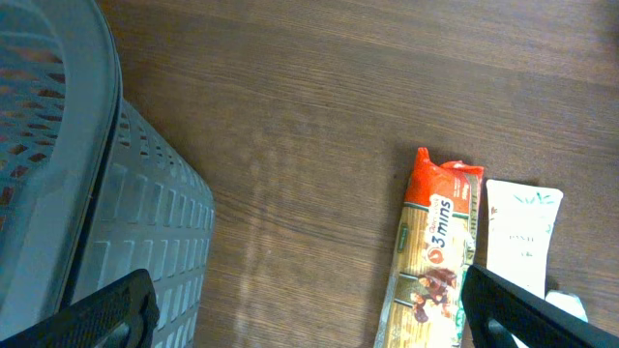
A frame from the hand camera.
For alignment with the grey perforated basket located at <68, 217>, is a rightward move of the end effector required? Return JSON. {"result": false}
